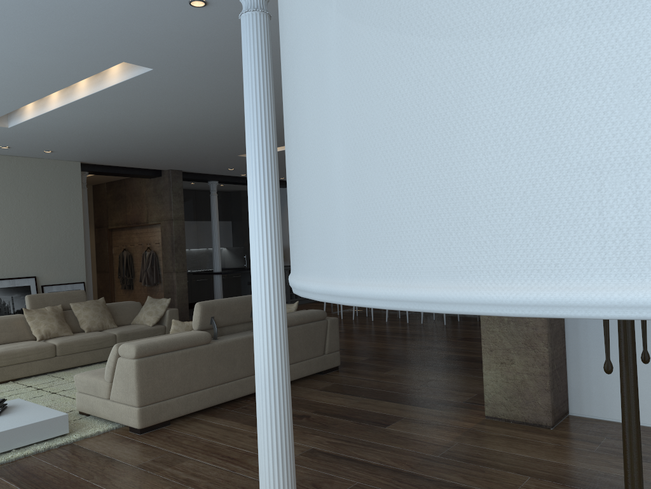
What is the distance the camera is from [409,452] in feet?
12.3

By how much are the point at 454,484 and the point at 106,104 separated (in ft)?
16.4

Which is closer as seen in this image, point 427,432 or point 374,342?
point 427,432

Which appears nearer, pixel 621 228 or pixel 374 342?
pixel 621 228

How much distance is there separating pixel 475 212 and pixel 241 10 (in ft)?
12.6

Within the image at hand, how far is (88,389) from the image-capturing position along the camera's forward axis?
4.84 metres

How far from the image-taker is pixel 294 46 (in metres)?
0.48

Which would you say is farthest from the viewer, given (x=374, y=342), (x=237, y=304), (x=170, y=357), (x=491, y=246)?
(x=374, y=342)

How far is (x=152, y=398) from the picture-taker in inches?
176

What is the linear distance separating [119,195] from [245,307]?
24.9 ft

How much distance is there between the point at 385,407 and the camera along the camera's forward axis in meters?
4.79

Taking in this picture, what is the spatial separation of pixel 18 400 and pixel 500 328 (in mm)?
4113

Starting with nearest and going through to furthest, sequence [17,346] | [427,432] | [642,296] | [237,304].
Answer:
1. [642,296]
2. [427,432]
3. [237,304]
4. [17,346]

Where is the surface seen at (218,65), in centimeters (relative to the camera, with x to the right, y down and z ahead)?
(-92, -154, 487)

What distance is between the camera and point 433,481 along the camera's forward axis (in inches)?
129

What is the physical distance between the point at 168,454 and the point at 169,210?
7521 millimetres

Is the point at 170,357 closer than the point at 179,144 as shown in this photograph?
Yes

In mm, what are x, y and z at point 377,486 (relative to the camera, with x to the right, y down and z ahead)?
(302, 1394, 3250)

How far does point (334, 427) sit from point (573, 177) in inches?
169

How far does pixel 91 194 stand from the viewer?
12.6 meters

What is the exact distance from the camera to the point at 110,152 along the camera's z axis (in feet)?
28.7

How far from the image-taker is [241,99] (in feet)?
19.7

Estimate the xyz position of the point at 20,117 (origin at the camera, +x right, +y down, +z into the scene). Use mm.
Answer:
(-3552, -1478, 6569)
